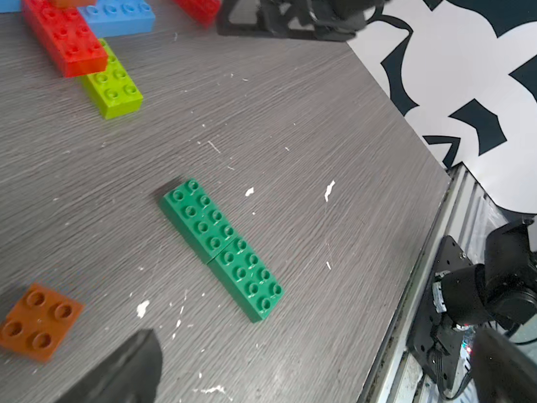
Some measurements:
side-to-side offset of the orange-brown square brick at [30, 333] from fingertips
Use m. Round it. 0.16 m to the left
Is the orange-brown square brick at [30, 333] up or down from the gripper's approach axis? down
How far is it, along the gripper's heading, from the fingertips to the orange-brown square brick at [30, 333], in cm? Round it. around 6 cm
